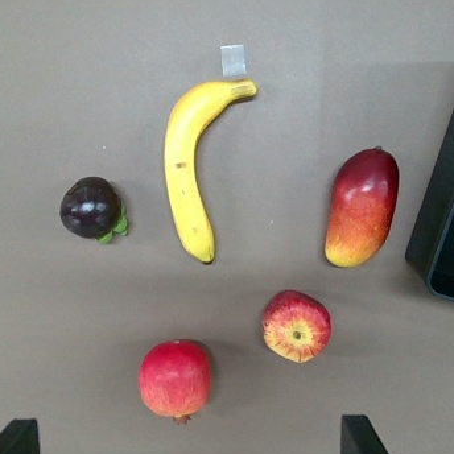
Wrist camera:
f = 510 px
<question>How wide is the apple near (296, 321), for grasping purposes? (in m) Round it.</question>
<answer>0.07</answer>
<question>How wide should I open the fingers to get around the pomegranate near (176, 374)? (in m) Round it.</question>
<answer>0.07</answer>
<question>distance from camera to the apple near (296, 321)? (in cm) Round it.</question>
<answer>50</answer>
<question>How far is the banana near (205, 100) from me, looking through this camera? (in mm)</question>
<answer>494</answer>
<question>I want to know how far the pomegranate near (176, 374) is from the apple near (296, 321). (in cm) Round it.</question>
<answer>13</answer>
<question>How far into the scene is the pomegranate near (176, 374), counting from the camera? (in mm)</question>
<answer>512</answer>
